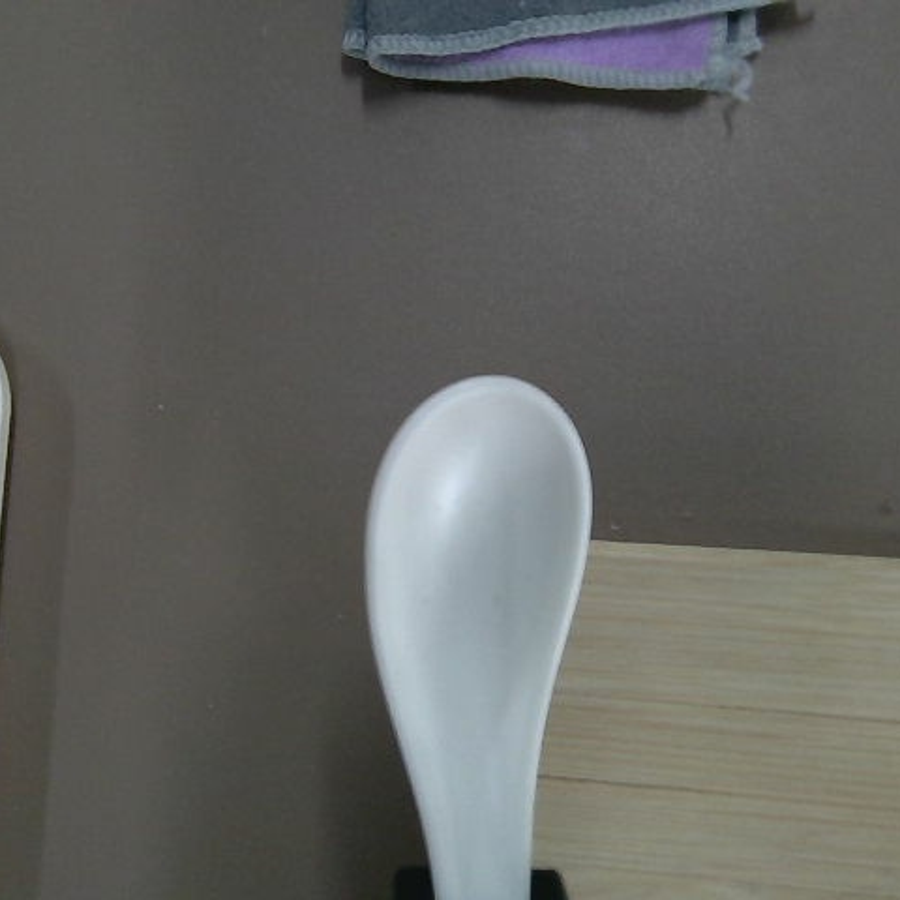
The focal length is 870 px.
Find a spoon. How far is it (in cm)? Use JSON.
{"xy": [482, 495], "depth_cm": 16.1}
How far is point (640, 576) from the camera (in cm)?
23.6
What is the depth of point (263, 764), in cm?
26.0
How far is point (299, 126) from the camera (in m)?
0.273
